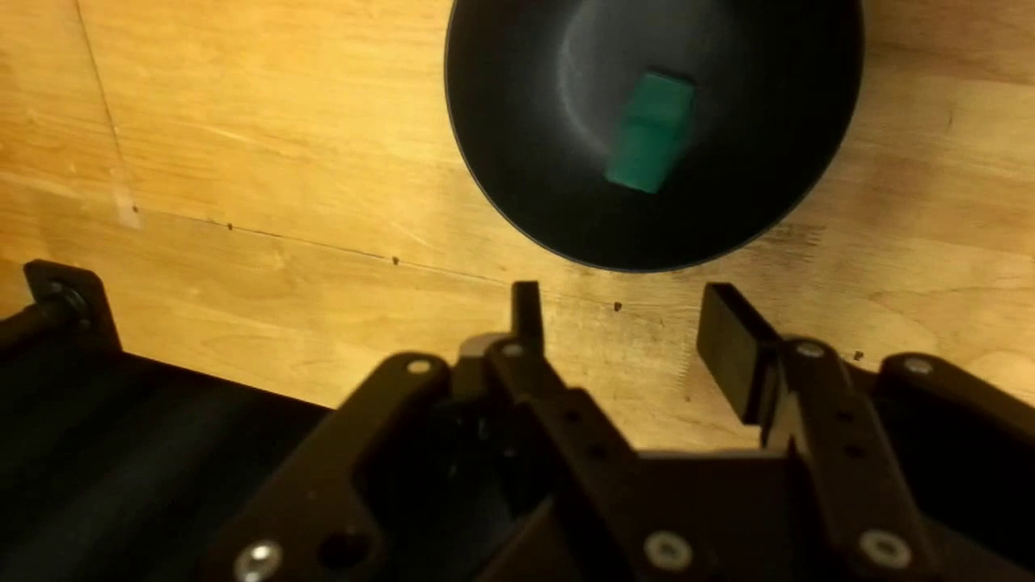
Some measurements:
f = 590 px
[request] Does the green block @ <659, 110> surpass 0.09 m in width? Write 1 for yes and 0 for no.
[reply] 0
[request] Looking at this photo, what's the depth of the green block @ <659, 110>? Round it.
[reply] 32 cm
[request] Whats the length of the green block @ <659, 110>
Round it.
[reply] 6 cm
